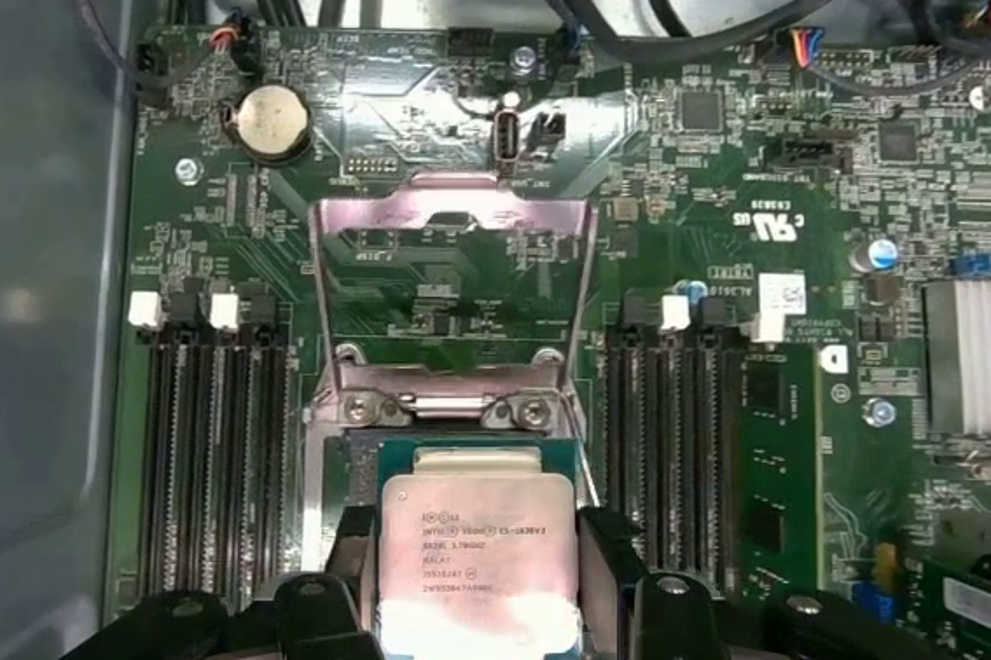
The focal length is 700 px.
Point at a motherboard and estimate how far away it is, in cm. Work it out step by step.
Location: (706, 275)
Edge pixels: (128, 316), (987, 352)
Span in the image = sqrt((987 - 128)**2 + (352 - 316)**2) = 860 px
True span ~ 22.5 cm
Distance from the camera = focal length * true span / span in the image = 700 * 22.5 / 860 = 18.3 cm
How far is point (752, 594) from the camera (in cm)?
17.4
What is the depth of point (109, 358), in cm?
18.6
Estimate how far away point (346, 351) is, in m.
0.191
